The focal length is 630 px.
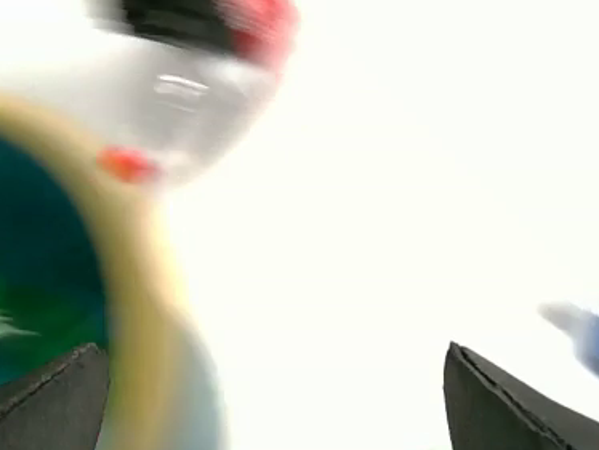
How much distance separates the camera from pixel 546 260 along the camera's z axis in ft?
1.691

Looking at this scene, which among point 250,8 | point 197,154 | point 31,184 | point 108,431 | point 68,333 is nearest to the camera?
point 108,431

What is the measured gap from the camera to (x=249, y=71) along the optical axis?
2.031ft

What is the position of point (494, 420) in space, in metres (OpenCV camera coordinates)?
(0.034, 0.034, 0.108)

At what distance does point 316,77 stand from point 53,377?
524 mm

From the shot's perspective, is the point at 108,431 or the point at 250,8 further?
the point at 250,8

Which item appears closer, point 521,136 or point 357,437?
point 357,437

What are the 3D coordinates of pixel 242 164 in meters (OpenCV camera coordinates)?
(-0.052, -0.054, 0.579)

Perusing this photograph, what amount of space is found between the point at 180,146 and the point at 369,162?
17.6cm

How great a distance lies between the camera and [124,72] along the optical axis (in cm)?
63.3

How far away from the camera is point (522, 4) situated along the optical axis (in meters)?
0.618

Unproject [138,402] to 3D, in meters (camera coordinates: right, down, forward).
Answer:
(-0.064, 0.070, 0.242)

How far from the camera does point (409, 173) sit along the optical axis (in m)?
0.559

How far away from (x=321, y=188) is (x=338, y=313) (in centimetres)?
11.6

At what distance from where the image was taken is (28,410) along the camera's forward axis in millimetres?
103

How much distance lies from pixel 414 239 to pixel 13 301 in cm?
31.6

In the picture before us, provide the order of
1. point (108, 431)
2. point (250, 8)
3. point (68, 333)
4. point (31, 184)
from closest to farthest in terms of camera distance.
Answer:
point (108, 431) → point (31, 184) → point (68, 333) → point (250, 8)

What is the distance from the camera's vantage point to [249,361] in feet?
1.661

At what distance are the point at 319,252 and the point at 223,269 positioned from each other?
84 millimetres

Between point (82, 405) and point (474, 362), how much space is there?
3.26 inches

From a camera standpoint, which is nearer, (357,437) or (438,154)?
(357,437)

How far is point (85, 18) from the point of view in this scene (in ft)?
2.182

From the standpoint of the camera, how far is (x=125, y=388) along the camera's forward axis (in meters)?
0.241
